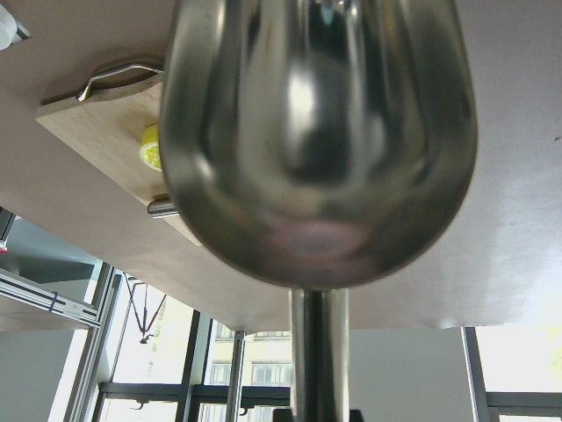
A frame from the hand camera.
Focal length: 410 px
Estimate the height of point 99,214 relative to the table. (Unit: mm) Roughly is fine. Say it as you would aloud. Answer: zero millimetres
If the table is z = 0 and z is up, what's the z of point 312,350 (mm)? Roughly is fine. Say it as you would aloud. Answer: two hundred sixty-eight millimetres
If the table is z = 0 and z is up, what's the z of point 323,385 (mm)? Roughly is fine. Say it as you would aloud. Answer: two hundred seventy-six millimetres
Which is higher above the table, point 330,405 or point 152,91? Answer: point 330,405
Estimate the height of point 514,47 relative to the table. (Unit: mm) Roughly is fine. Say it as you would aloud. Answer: zero millimetres
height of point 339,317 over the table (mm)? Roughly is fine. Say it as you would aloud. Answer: two hundred sixty millimetres
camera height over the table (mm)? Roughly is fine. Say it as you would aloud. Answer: two hundred eighty-nine millimetres
